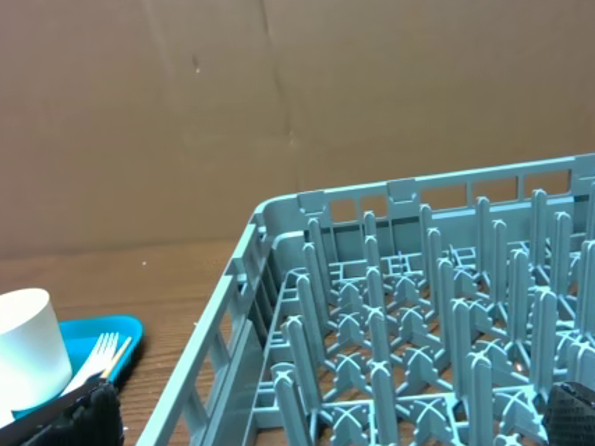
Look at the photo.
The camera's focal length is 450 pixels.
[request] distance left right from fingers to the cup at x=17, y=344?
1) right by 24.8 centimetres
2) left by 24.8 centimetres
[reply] 2
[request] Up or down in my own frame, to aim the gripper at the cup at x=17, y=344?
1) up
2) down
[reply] 2
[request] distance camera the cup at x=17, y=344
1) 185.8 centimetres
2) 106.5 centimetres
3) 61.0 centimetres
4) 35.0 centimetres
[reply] 4
